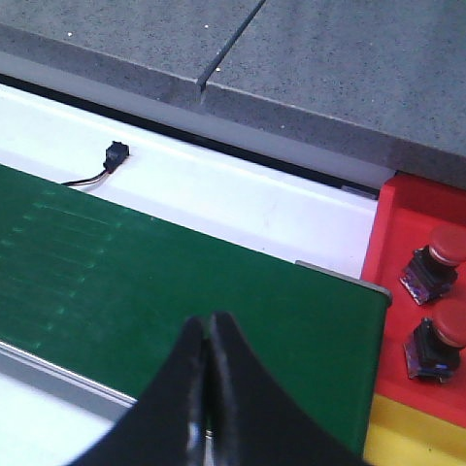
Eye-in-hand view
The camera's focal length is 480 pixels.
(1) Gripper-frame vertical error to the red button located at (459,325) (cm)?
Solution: Down by 12.2 cm
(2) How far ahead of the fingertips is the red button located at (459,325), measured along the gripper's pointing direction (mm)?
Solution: Approximately 204 mm
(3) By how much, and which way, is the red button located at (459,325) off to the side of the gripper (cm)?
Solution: Right by 17.9 cm
